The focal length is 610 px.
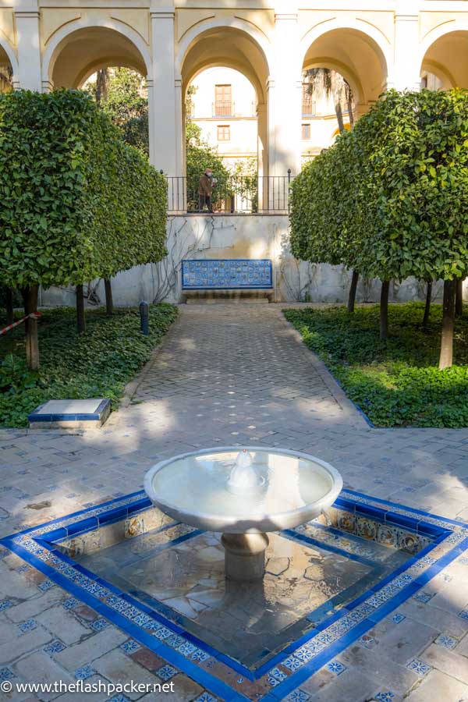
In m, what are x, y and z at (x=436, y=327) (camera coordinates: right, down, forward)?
(4.26, -0.48, 12.77)

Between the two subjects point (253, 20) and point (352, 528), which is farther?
point (253, 20)

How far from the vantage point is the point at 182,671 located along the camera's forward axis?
8.62 feet

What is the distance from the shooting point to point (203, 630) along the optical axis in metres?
3.19

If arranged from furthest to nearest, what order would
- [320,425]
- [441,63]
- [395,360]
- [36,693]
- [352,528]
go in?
[441,63] > [395,360] > [320,425] > [352,528] > [36,693]

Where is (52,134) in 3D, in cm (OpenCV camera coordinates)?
(-224, -268, 751)

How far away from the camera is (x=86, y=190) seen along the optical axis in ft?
25.9

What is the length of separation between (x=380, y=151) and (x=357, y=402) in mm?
3419

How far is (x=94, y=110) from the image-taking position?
8.20m

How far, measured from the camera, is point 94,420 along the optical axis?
6617 mm

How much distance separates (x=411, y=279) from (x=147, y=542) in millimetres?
15726

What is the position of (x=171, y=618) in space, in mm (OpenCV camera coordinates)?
(-338, 1459, 3307)

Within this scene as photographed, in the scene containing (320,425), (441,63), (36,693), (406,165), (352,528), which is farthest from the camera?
(441,63)

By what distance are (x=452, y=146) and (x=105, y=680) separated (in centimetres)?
754

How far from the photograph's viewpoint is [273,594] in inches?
139

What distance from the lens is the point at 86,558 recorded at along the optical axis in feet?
13.0

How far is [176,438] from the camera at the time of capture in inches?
247

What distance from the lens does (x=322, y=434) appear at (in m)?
6.38

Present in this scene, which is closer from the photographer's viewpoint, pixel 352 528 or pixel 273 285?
pixel 352 528

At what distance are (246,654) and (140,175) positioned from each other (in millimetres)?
10962

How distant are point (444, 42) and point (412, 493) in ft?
68.5

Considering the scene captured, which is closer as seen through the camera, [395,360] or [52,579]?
[52,579]

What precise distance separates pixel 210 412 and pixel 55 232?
2921 millimetres
